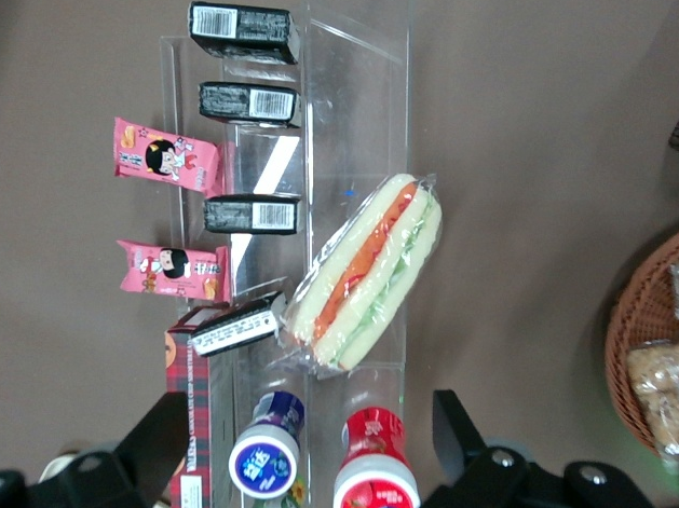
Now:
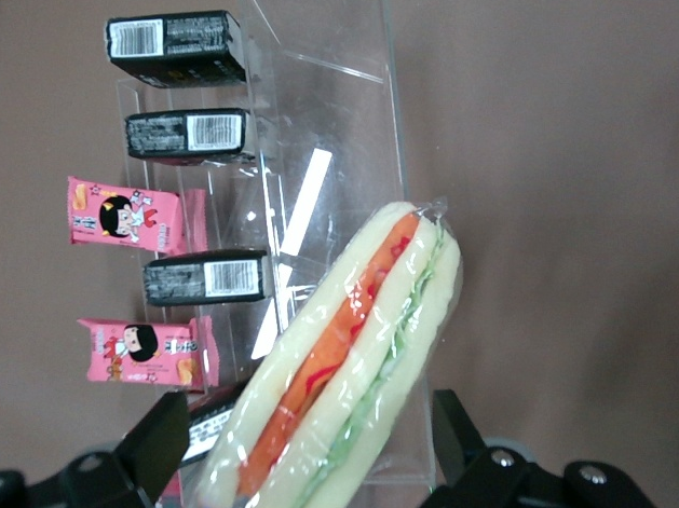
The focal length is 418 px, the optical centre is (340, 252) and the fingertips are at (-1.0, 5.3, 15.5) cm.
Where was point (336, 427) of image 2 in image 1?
[365, 307]
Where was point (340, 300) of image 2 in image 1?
[366, 235]
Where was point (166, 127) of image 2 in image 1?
[233, 96]
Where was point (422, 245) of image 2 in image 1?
[418, 205]
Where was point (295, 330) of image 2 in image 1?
[339, 251]
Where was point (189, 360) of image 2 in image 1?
[214, 280]
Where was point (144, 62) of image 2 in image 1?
[217, 40]
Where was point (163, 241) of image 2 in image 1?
[200, 181]
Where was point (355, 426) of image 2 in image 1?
[374, 309]
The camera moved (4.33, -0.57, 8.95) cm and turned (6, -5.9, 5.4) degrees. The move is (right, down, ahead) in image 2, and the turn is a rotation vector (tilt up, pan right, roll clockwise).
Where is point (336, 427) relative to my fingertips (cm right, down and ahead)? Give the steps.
Match in image 1: (365, 307)
Lens distortion: small
With the camera's turn undone = (365, 307) rotated by (-6, 5.9, -5.4) degrees = (417, 348)
Disparity in x = 417 - 336 = 81 px
Pixels from centre = 417 - 340 = 77 px
Depth = (focal length * move right - pixels from centre * move ahead) / disparity = (418 * 4.33 - 77 * 8.95) / 81 = (1809.94 - 689.15) / 81 = 1120.79 / 81 = 13.8 cm
Right of the camera = (x - centre x) * depth / focal length = (336 - 340) * 13.8 / 418 = -0.1 cm
Down from the camera = (y - centre y) * depth / focal length = (427 - 252) * 13.8 / 418 = 5.8 cm
From the fingertips = (right, down, depth) - fingertips = (-0.1, 5.8, 13.8) - (-1.0, 5.3, 15.5) = (0.9, 0.5, -1.7) cm
Between the fingers? yes
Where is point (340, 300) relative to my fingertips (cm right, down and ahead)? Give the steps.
Match in image 1: (366, 235)
Lens distortion: small
With the camera's turn undone = (366, 235) rotated by (-6, 5.9, -5.4) degrees = (410, 274)
Disparity in x = 410 - 340 = 70 px
Pixels from centre = 410 - 340 = 70 px
Depth = (focal length * move right - pixels from centre * move ahead) / disparity = (418 * 4.33 - 70 * 8.95) / 70 = (1809.94 - 626.5) / 70 = 1183.44 / 70 = 16.9 cm
Right of the camera = (x - centre x) * depth / focal length = (340 - 340) * 16.9 / 418 = 0.0 cm
Down from the camera = (y - centre y) * depth / focal length = (300 - 252) * 16.9 / 418 = 1.9 cm
From the fingertips = (right, down, depth) - fingertips = (0.0, 1.9, 16.9) - (-1.0, 5.3, 15.5) = (1.0, -3.4, 1.4) cm
Between the fingers? no
